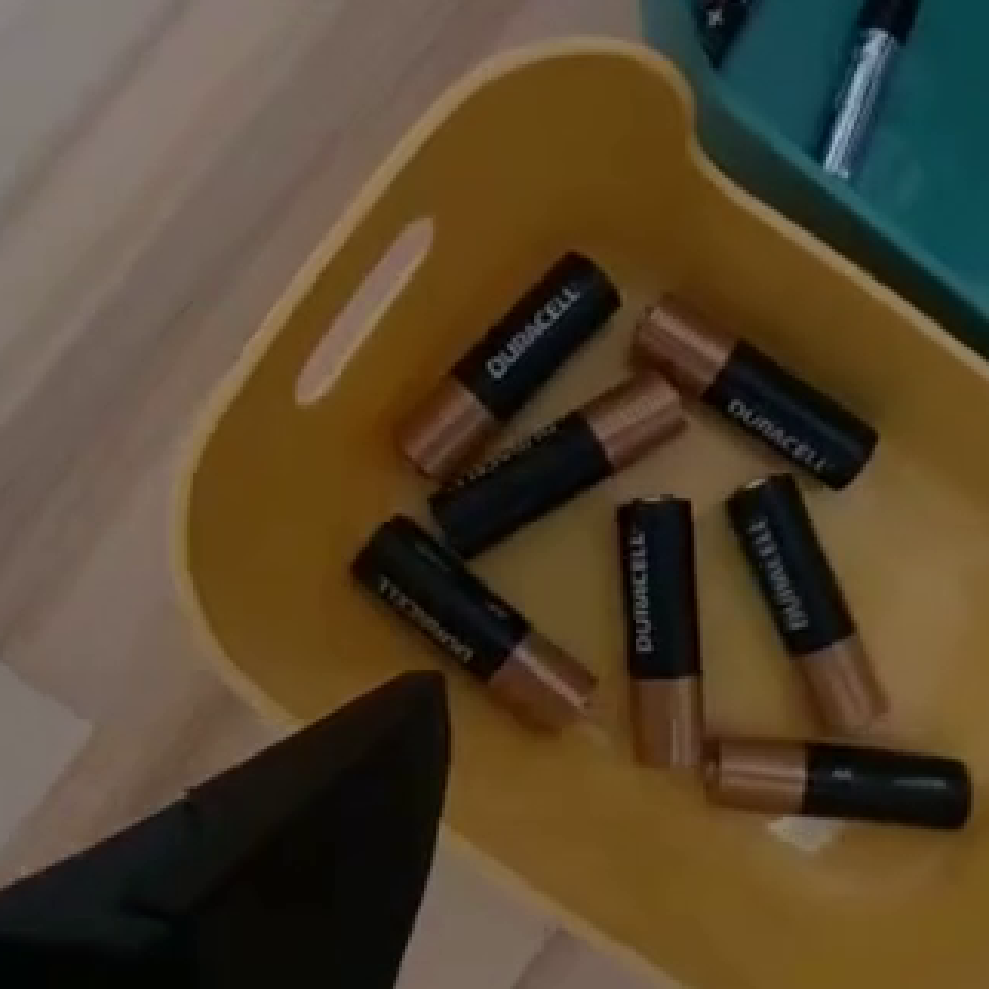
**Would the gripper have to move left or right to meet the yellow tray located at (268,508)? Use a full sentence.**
With the gripper as reference, the yellow tray located at (268,508) sits to the left.

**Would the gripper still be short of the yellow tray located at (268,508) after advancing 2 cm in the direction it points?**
yes

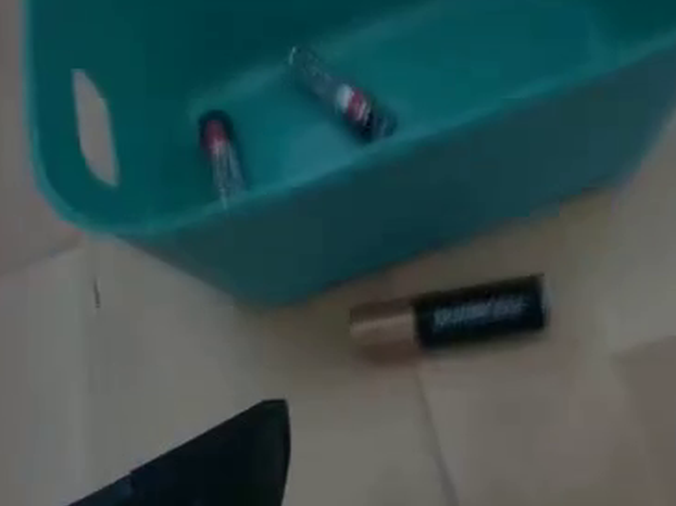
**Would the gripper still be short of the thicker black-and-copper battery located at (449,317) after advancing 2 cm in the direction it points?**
yes

